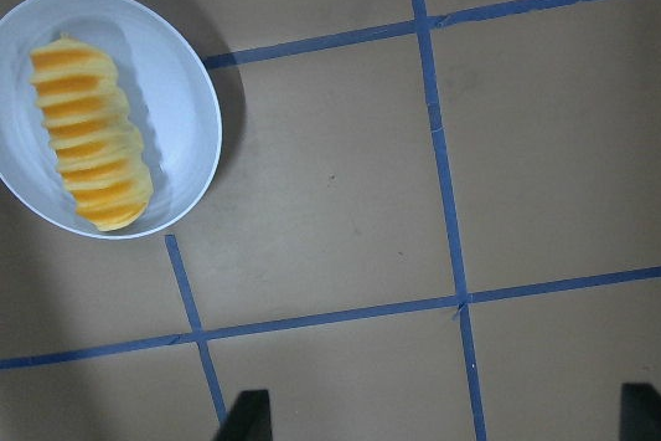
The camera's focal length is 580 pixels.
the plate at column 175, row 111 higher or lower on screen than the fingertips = higher
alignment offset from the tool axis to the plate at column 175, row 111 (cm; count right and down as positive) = [-19.7, -8.9]
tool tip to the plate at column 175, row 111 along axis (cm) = 32.5
